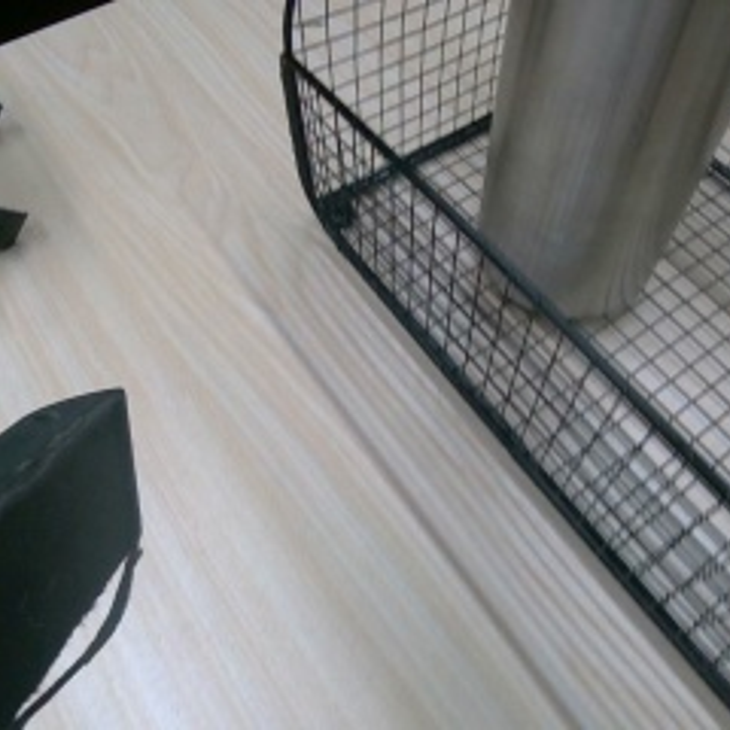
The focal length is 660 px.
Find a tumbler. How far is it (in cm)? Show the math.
Position in the image: (603, 138)
Opposite edges: (490, 134), (704, 166)
Size in pixels = sqrt((704 - 490)**2 + (166 - 134)**2) = 216 px
Real size ~ 7.9 cm
Distance = focal length * real size / size in pixels = 660 * 7.9 / 216 = 24.1 cm
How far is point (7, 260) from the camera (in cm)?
34.9
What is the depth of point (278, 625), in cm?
25.6
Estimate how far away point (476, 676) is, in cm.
24.5
